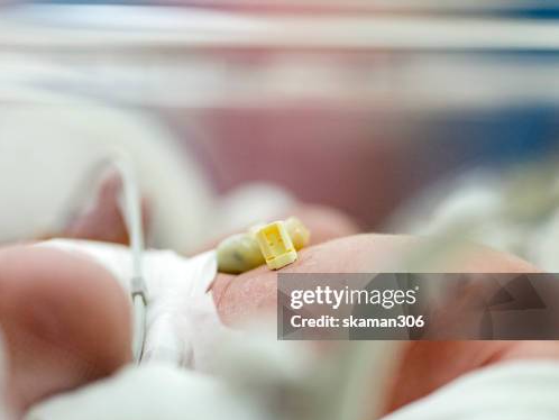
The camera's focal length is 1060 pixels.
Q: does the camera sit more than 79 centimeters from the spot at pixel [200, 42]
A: nope
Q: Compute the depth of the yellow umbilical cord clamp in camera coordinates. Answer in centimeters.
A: 52.2
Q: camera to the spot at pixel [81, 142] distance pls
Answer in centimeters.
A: 54.9
